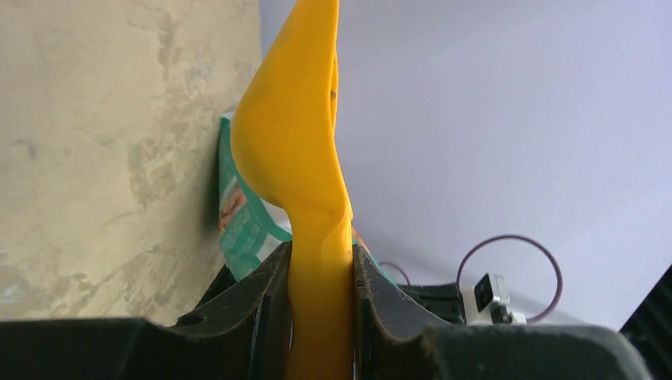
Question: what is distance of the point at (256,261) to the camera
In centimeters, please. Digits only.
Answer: 41.1

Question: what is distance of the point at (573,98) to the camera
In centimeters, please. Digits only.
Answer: 62.9

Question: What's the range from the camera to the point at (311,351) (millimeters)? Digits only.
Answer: 111

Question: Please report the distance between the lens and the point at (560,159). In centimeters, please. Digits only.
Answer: 69.0

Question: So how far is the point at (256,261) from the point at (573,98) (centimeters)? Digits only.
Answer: 63.4

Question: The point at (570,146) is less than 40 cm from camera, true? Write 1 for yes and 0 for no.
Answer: 0

